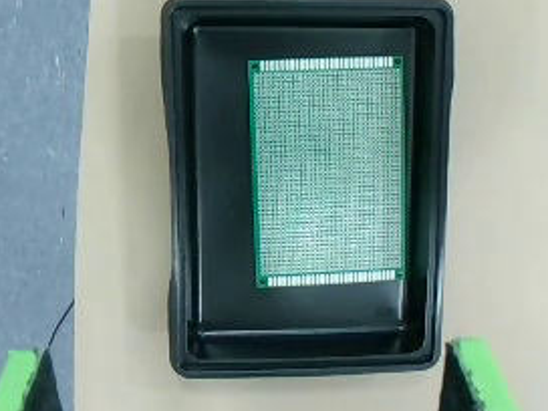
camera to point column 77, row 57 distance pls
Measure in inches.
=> Approximately 46.8 inches.
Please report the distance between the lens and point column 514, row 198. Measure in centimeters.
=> Approximately 38.8 centimeters.
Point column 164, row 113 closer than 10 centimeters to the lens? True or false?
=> False.
